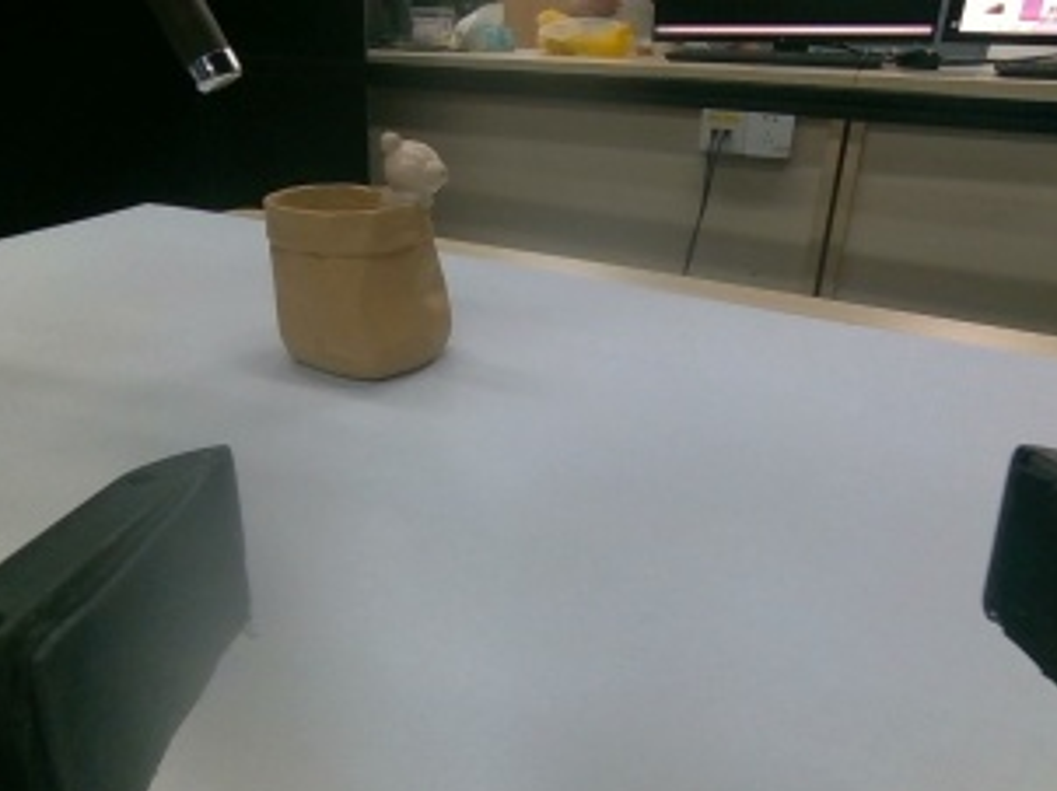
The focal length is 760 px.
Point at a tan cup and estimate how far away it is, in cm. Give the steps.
Location: (358, 271)
Edge pixels: (278, 290), (437, 270)
Apparent size = √((437 − 278)² + (290 − 270)²) = 160 px
Real size ≈ 7.4 cm
Depth = focal length × real size ÷ apparent size = 760 × 7.4 ÷ 160 = 35.1 cm
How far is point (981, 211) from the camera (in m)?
1.330
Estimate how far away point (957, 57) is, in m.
1.506
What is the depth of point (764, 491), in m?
0.277
